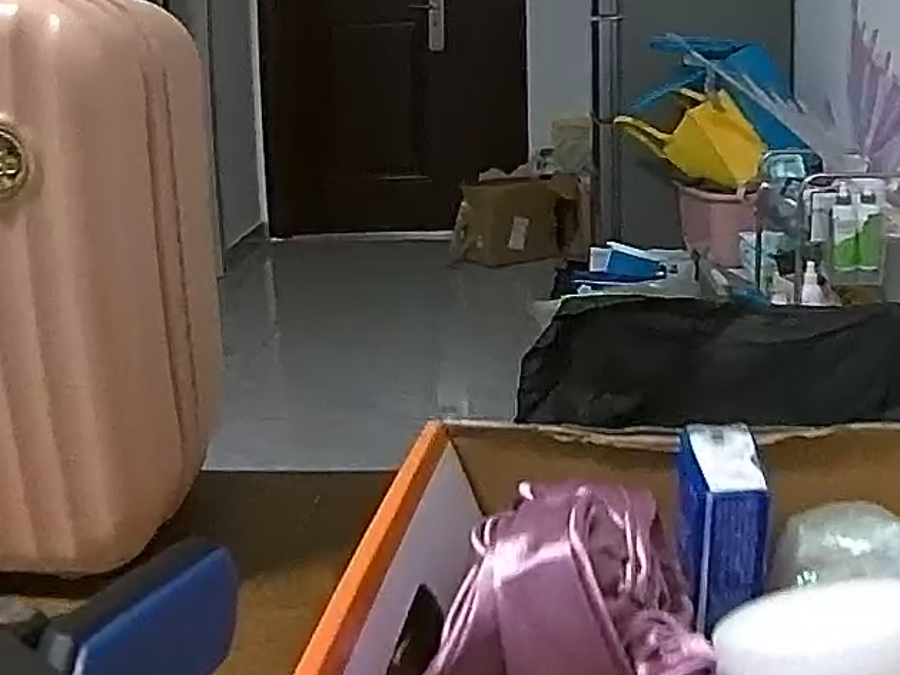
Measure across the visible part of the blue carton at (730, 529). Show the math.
Actual size ≈ 2.9 cm
Edges: (678, 529), (769, 529)
Size in the image = 769 - 678 = 91 px
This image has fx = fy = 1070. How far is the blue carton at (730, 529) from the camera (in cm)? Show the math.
Distance from the camera = focal length · actual size / size in the image = 1070 · 2.9 / 91 = 34.1 cm
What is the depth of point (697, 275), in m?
2.75
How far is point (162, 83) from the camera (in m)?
0.41
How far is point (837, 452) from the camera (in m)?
0.39
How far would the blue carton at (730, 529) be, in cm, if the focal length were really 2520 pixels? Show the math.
Distance from the camera = focal length · actual size / size in the image = 2520 · 2.9 / 91 = 80.3 cm
